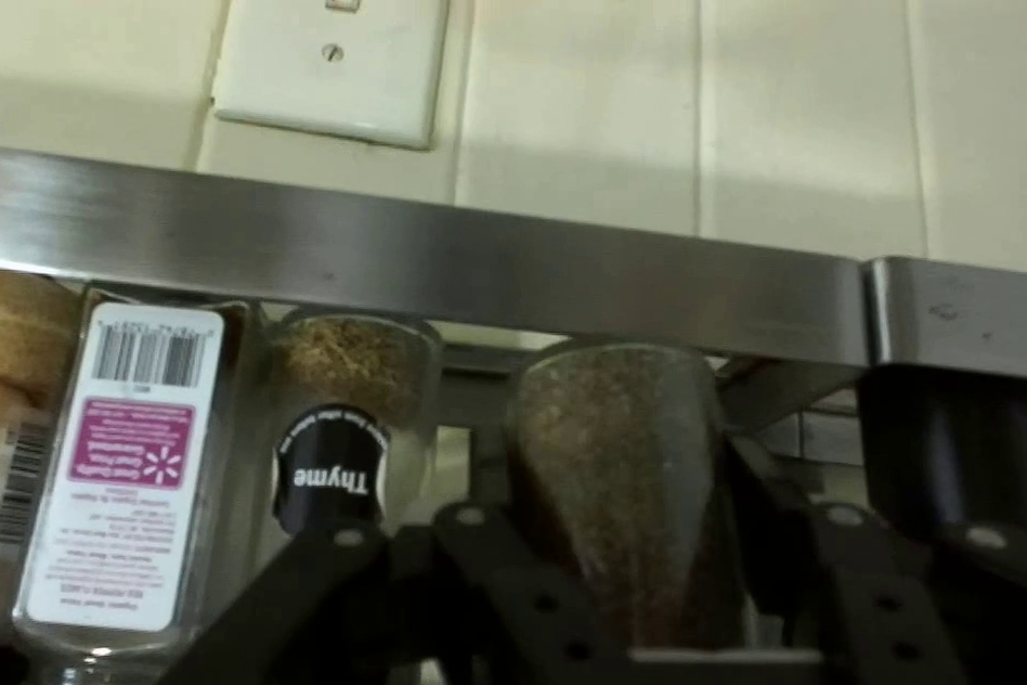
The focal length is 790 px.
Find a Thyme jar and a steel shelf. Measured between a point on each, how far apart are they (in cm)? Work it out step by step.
Thyme jar: at (346, 434), depth ≈ 17.8 cm
Steel shelf: at (302, 247), depth ≈ 15.6 cm
Difference in the image plane ≈ 3.8 cm
Depth difference = 17.8 - 15.6 = 2.2 cm
Distance = √(difference in the image plane² + depth difference²) = √(3.8² + 2.2²) = 4.4 cm
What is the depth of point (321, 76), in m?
0.258
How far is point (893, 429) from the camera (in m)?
0.181
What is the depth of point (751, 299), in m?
0.164
